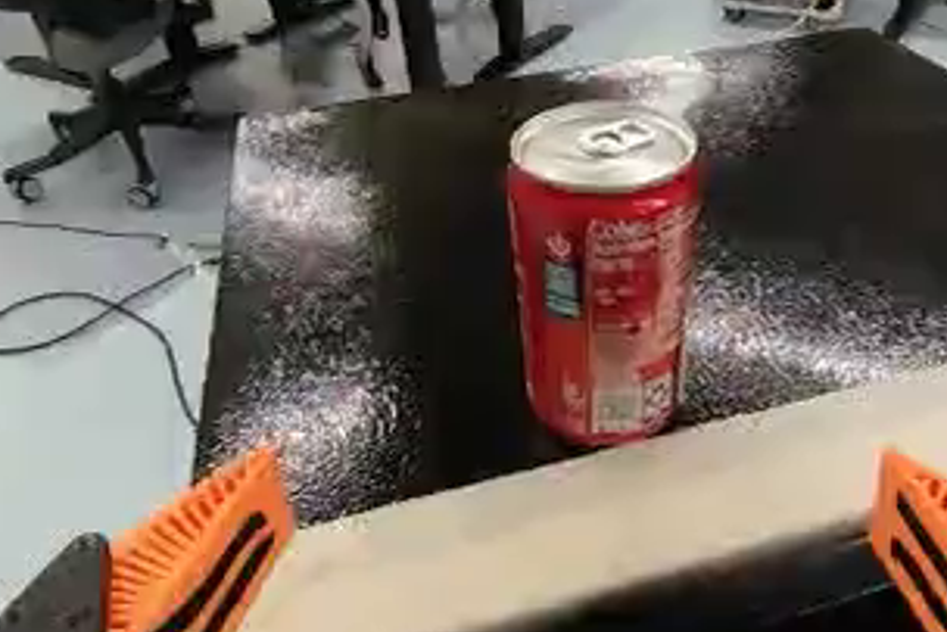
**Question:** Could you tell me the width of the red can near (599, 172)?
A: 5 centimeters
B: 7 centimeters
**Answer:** A

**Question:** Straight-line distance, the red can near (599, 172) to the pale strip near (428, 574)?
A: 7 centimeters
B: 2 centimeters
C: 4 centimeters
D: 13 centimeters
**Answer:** D

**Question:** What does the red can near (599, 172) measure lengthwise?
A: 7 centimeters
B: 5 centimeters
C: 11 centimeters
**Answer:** C

